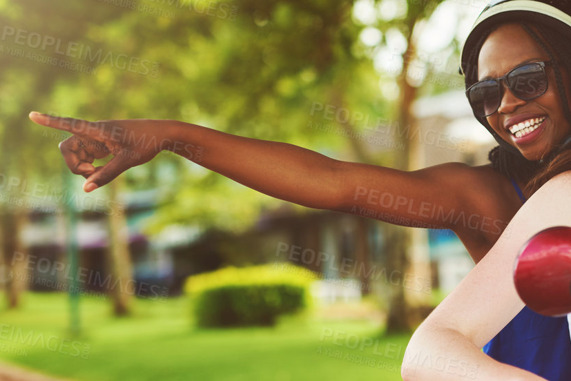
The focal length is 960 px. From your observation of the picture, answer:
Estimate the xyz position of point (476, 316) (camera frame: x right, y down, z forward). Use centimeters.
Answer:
(36, 24, 182)

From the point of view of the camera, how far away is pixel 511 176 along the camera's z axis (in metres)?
2.51

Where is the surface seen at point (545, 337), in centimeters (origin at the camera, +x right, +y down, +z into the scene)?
(65, 37, 237)

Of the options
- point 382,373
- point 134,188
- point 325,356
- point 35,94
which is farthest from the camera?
point 134,188

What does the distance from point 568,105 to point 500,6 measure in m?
0.31

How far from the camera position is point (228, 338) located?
56.7 feet

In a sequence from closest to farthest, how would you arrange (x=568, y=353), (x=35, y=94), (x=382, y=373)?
(x=568, y=353), (x=35, y=94), (x=382, y=373)

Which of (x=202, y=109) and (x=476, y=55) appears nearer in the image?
(x=476, y=55)

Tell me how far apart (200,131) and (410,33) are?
9.11 metres

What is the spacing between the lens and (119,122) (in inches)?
85.5

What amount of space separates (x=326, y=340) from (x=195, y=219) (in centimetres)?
1611

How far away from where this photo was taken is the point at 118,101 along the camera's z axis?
14.1m

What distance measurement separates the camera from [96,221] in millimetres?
62181

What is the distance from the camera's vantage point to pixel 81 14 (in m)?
7.68

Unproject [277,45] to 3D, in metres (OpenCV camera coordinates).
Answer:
(-0.06, -1.26, 8.41)

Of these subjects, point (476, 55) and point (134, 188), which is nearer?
point (476, 55)

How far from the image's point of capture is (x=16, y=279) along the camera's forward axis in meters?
31.8

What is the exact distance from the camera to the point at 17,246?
34247mm

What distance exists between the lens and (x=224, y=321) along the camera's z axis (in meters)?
19.8

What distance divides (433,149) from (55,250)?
138ft

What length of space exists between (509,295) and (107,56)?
756 cm

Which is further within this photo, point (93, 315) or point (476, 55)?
point (93, 315)

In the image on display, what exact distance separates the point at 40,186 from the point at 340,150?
681 centimetres
